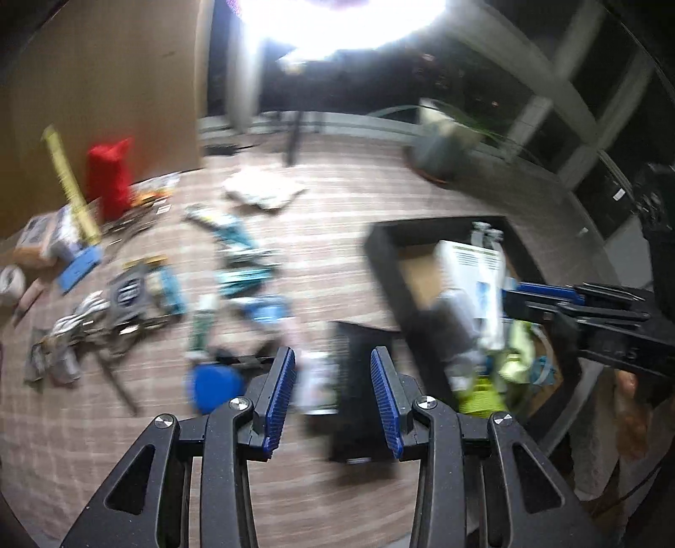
The 3D distance between point (304,406) and the black pouch at pixel (359,392) comes to 2 inches.
Comparing the black pouch at pixel (359,392) and point (298,143), the smaller distance from the camera belongs to the black pouch at pixel (359,392).
Measured from the camera, the farther of point (201,235) and point (174,362) is point (201,235).
In this image, the depth of point (271,439) is roughly 3 inches.
Taking depth into account, point (484,266) and point (271,439) are 14 inches apart.
Checking point (484,266) against point (446,299), the farther from the camera turns out to be point (484,266).
